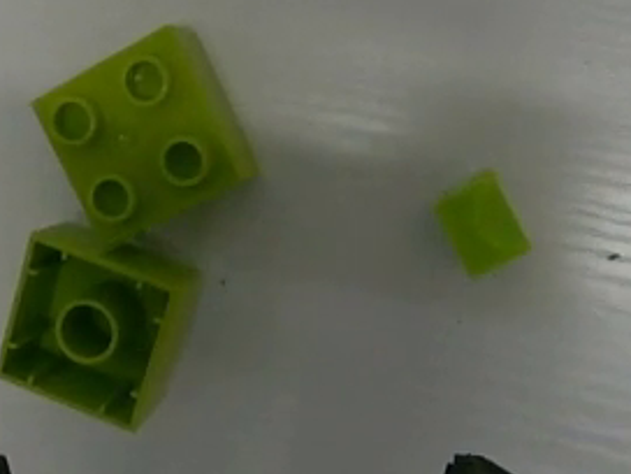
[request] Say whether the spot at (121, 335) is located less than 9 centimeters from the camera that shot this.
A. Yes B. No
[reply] B.
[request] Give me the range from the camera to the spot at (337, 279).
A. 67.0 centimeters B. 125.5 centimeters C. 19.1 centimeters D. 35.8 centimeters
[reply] C.
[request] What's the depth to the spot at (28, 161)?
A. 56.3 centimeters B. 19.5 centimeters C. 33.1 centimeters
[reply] B.
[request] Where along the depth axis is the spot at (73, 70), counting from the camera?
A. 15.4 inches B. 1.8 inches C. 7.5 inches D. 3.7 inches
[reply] C.
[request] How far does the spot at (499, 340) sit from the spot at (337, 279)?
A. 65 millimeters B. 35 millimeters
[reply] B.
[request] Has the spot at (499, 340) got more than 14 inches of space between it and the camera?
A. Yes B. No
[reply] B.
